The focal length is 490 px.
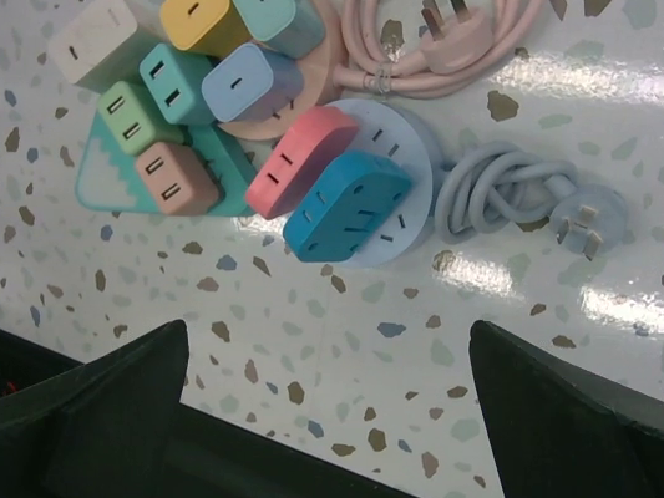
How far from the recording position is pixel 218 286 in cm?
38.1

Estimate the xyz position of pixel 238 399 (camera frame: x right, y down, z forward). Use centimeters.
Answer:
(-7.7, 12.3, 39.6)

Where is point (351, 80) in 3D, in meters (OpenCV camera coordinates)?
(0.012, -0.099, 0.294)

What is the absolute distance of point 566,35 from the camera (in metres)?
0.264

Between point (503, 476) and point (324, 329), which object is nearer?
point (503, 476)

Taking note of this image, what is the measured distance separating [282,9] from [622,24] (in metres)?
0.173

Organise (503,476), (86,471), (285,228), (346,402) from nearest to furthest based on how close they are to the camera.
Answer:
1. (86,471)
2. (503,476)
3. (285,228)
4. (346,402)

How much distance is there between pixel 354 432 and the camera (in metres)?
0.361

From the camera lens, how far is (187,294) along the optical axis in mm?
394

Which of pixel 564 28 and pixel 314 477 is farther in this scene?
pixel 314 477

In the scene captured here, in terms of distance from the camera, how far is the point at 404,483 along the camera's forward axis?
353 mm

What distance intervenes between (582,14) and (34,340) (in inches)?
20.73

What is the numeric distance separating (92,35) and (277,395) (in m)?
0.271

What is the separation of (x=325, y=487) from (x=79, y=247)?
294 mm

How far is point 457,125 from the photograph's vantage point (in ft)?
0.961

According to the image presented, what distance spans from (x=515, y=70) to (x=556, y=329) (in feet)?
0.501

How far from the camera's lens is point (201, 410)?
41.4 centimetres

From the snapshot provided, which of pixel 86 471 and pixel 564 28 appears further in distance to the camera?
pixel 564 28

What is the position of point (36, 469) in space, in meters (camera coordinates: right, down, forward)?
(-0.045, 0.034, 0.072)

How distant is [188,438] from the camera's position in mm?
420

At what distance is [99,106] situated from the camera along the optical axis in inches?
11.40

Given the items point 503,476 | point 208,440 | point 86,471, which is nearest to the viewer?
point 86,471

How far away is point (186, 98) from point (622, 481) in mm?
264
